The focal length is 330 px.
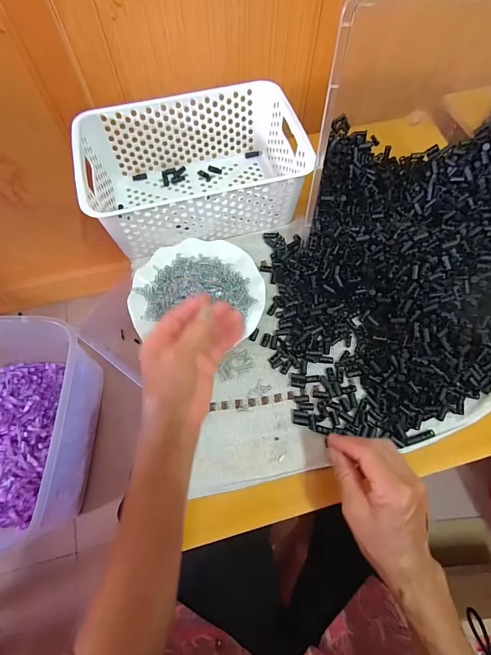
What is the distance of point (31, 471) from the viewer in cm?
75.7

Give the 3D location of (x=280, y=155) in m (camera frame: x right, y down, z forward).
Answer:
(0.057, -0.282, 0.543)

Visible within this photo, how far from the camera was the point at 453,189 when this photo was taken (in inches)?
18.74

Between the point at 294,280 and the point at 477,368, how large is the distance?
26.2 cm

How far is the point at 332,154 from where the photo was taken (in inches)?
18.01

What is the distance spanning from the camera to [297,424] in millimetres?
407

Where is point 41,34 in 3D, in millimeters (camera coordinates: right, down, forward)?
(-288, -413, 467)

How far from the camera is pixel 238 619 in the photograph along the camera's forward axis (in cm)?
43.9

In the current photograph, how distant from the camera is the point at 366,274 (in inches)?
17.86

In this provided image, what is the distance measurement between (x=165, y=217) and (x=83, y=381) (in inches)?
20.65

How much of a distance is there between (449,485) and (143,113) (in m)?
1.14

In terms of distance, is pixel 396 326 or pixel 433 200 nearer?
pixel 396 326

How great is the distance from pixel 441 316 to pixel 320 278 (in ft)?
0.52

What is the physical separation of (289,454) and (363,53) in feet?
2.25

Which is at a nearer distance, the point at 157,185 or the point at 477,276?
the point at 477,276

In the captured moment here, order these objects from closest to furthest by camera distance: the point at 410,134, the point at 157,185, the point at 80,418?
the point at 157,185, the point at 410,134, the point at 80,418

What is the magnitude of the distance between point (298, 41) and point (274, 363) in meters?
0.54

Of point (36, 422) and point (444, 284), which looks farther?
point (36, 422)

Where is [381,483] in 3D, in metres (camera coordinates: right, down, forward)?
(0.121, 0.138, 0.293)

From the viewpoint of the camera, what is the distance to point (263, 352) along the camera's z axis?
0.45m

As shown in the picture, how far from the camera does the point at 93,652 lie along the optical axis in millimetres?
265

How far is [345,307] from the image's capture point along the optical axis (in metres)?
0.46

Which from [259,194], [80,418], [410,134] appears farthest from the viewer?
[80,418]
